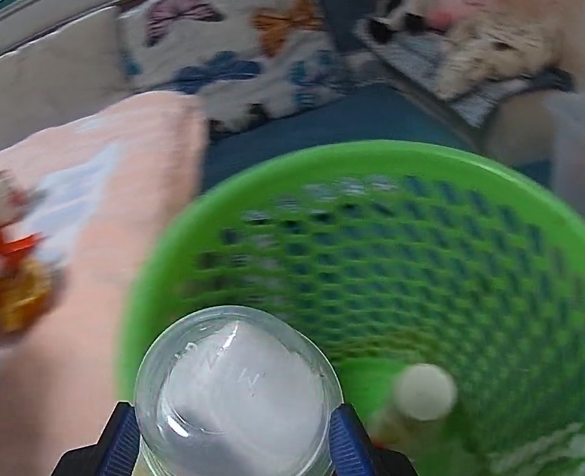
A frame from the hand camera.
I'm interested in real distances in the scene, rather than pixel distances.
### What distance separates the spot at (418,192) from the spot at (191,135)?
24.0 cm

### Okay, the spot at (418,192) versus the spot at (78,46): which one's closer to the camera?
The spot at (418,192)

### I want the one farther from the camera, the spot at (469,254) or the spot at (34,115).
The spot at (34,115)

### Need to know how much deeper the spot at (349,75) is than the spot at (191,135).
81.4 cm

### The spot at (333,132) is how far from the camera?
102.2 cm

